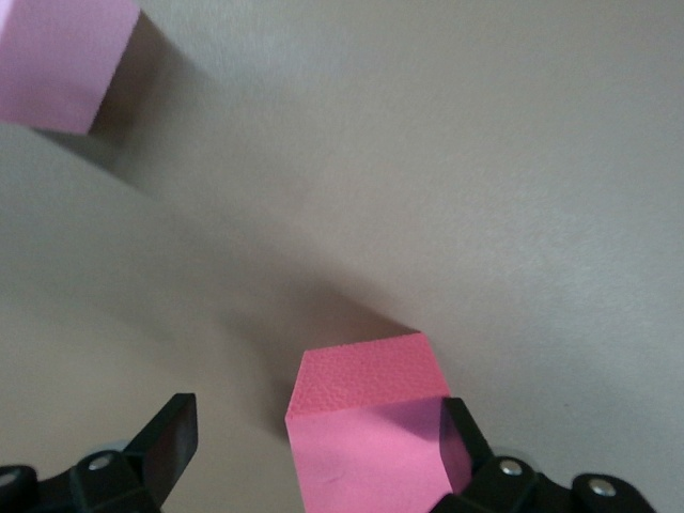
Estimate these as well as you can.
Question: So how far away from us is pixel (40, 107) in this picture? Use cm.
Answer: Somewhere near 15.0 cm.

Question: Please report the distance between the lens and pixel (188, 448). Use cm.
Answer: That's 14.3 cm.

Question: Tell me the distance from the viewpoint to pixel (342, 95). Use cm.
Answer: Roughly 18.0 cm from the viewpoint.

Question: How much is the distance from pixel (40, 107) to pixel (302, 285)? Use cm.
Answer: My estimate is 12.3 cm.

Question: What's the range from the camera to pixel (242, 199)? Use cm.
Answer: Approximately 19.0 cm.

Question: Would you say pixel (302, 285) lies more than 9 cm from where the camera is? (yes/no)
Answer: yes

